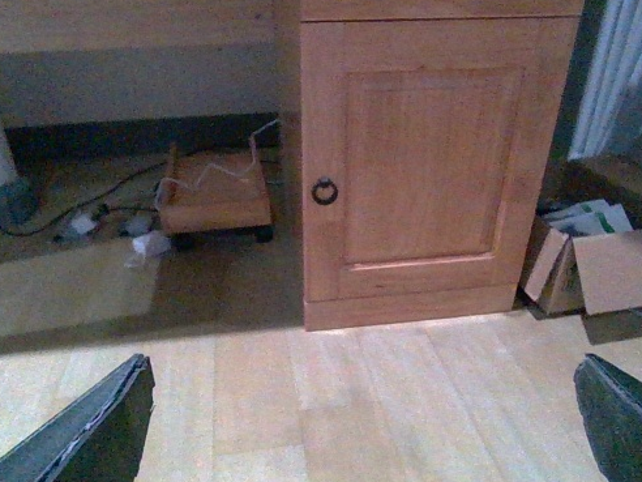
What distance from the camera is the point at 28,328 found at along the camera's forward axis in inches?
38.72

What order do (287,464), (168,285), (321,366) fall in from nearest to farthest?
(287,464) → (321,366) → (168,285)

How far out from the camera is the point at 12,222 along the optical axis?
4.570 ft

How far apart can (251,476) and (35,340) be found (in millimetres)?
530

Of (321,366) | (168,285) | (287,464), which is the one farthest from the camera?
(168,285)

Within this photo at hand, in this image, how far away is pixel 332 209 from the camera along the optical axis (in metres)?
0.836

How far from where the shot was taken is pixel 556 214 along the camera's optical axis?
942 millimetres

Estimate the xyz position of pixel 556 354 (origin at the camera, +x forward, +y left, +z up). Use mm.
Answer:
(897, -410, -198)

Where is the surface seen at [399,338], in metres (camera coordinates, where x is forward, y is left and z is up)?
(0.933, -0.142, -0.177)

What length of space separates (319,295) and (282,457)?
11.43 inches

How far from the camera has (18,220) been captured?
1.423 metres

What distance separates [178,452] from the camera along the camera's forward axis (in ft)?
2.373

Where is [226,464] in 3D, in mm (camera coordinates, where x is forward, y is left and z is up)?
(706, 131, -309)

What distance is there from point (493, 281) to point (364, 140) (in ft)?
1.219

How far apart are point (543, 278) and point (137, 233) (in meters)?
0.959

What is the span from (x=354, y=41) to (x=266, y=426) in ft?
1.860

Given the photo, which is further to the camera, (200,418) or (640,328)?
(640,328)

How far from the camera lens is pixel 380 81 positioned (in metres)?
0.755

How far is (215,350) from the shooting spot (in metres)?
0.915

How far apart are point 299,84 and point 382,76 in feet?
0.395

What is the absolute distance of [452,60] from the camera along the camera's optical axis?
2.480 ft

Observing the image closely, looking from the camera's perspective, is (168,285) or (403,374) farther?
(168,285)

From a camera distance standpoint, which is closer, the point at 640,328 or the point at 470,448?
the point at 470,448
